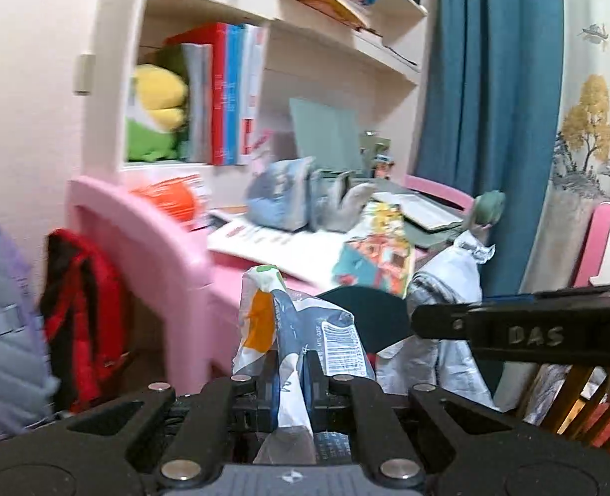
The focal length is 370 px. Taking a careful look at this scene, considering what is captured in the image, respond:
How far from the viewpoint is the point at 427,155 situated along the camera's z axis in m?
1.362

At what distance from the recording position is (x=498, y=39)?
1.054 metres

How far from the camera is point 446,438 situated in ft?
0.213

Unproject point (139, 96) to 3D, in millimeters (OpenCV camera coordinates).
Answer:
(-291, -275, 584)

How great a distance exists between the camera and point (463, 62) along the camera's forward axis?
46.55 inches

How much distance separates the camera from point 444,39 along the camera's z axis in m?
1.173

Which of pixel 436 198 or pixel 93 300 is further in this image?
pixel 436 198

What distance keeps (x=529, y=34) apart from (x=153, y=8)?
1.202 meters

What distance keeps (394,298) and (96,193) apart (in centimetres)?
48.0

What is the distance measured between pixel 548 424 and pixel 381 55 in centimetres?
108.4

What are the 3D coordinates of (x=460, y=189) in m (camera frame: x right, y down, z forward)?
(0.582, -0.225, 1.310)

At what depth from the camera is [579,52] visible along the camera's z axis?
2.870 feet

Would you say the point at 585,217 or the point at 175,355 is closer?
the point at 175,355

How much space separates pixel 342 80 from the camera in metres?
1.211

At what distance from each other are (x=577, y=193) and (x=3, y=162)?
60.37 inches

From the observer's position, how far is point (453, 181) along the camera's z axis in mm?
1315

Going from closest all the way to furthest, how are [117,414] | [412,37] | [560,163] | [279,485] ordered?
[279,485], [117,414], [560,163], [412,37]

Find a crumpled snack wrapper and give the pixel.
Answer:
(295,332)
